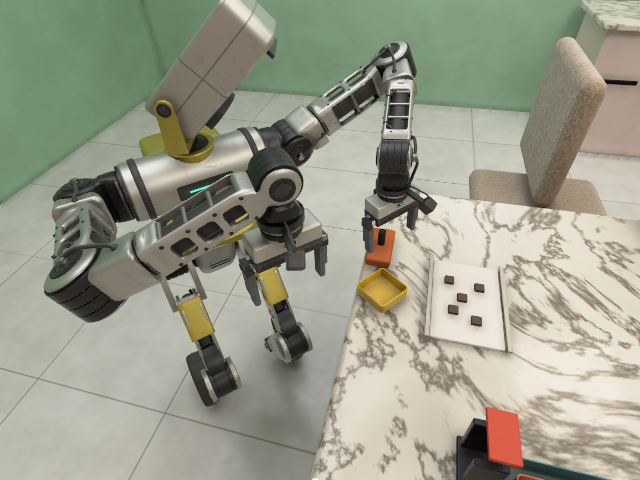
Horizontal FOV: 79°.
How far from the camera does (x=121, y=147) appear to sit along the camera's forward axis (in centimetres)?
303.2

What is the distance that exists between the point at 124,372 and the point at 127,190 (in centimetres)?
119.5

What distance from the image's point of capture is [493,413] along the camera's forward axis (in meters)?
0.58

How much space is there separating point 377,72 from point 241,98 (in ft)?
10.12

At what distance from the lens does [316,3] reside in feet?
10.20

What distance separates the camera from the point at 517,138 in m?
2.94

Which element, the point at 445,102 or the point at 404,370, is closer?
the point at 404,370

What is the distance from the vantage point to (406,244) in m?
1.07

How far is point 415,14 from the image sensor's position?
2987 mm

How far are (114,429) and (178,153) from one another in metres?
1.24

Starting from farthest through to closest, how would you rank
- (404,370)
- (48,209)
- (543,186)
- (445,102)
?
(445,102), (48,209), (543,186), (404,370)

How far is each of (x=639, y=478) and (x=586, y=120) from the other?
1057 mm

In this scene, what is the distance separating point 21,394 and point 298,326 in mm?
1246

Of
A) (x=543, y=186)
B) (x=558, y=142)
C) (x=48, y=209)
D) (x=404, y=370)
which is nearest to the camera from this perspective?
(x=404, y=370)

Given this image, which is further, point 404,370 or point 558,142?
point 558,142

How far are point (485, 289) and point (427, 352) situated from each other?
0.23 metres

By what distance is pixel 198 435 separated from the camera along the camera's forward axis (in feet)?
4.66

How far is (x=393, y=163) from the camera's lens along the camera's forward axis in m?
0.71

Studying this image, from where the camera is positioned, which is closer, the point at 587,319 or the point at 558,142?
the point at 587,319

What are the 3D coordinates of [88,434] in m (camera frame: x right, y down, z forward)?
(-0.864, 0.726, 1.437)

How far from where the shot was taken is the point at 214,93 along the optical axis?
0.67 m

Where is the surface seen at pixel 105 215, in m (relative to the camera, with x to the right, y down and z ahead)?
(-0.380, -0.043, 0.681)

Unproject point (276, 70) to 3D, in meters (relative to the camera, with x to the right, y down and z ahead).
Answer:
(-0.403, -1.571, 3.566)
